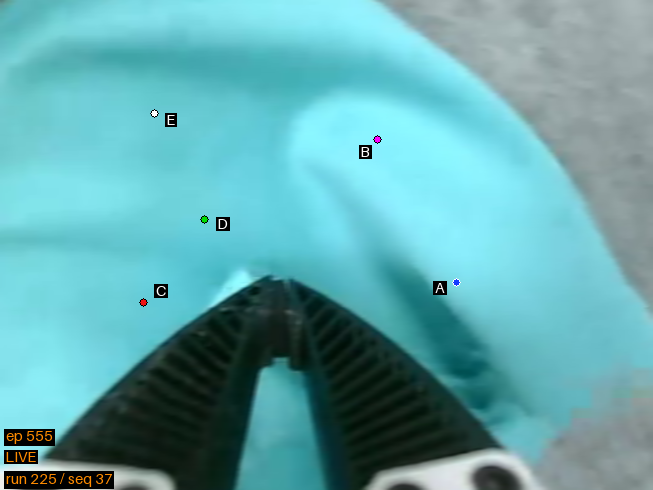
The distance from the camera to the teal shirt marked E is 0.139 m.
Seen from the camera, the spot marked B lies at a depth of 0.143 m.
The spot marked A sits 0.153 m from the camera.
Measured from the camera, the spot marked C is 0.146 m away.
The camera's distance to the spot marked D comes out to 0.146 m.
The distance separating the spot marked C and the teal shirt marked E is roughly 0.047 m.
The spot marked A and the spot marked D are 0.068 m apart.
